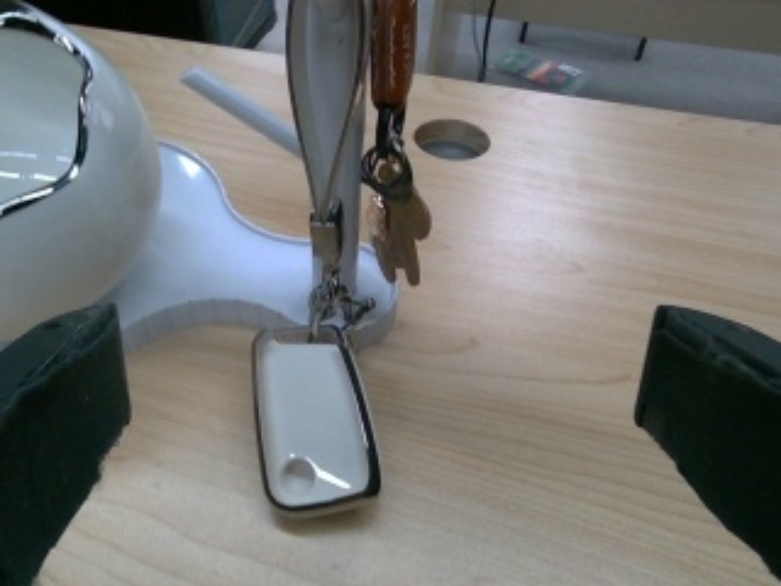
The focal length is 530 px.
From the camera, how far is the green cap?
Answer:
I can't find the green cap in this picture.
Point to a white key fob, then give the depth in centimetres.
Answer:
(313, 423), 19.2 cm
